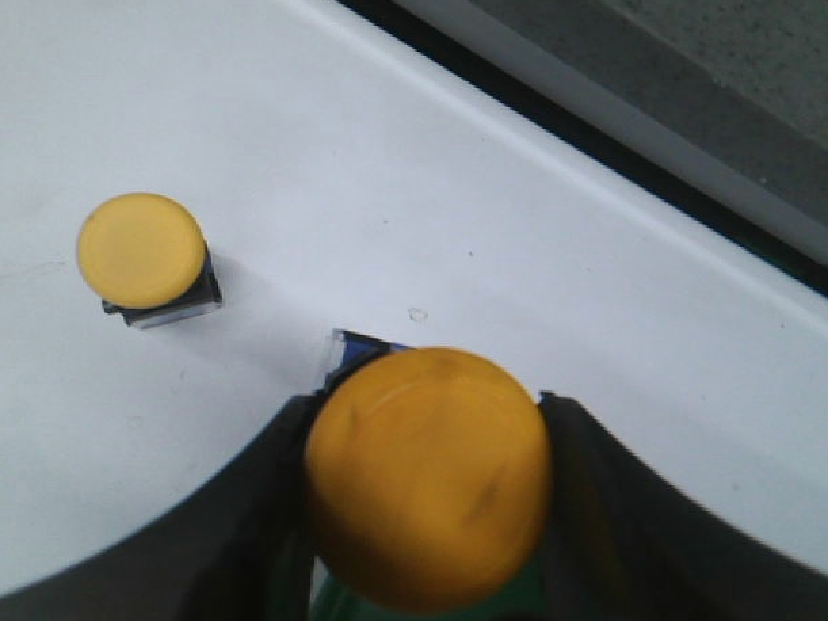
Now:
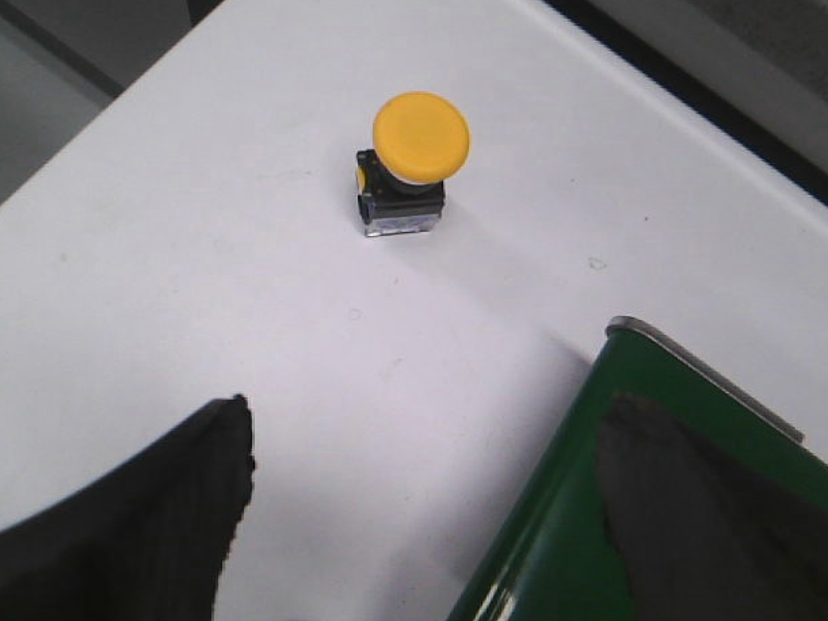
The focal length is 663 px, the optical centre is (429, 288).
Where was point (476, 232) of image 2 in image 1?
[274, 301]
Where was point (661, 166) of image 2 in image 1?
[486, 187]
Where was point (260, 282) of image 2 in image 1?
[15, 406]
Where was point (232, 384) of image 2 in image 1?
out of view
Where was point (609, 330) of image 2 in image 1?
hidden
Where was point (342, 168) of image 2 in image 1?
hidden
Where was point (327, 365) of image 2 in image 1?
[107, 489]
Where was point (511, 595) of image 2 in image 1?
out of view
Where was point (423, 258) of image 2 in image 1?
[213, 342]
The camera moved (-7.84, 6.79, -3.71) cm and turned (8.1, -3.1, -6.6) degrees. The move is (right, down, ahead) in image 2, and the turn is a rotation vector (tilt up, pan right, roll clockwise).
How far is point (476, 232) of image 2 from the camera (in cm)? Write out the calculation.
In image 1: (274, 301)
Lens distortion: small
Without the rotation = (274, 301) rotated by (-8.1, 3.1, 6.6) degrees = (304, 379)
Parallax in x = 304 − 476 = -172 px
Pixels from centre = 304 − 429 = -125 px
Depth = (focal length × move right − pixels from centre × move ahead) ÷ parallax = (663 × (-7.84) − (-125) × (-3.71)) ÷ (-172) = (-5197.92 − 463.75) ÷ (-172) = -5661.67 ÷ (-172) = 32.9 cm
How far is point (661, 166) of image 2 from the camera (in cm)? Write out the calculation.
In image 1: (486, 187)
Lens distortion: small
Without the rotation = (486, 187) rotated by (-8.1, 3.1, 6.6) degrees = (527, 290)
Parallax in x = 527 − 661 = -134 px
Pixels from centre = 527 − 429 = 98 px
Depth = (focal length × move right − pixels from centre × move ahead) ÷ parallax = (663 × (-7.84) − 98 × (-3.71)) ÷ (-134) = (-5197.92 − (-363.58)) ÷ (-134) = -4834.34 ÷ (-134) = 36.1 cm
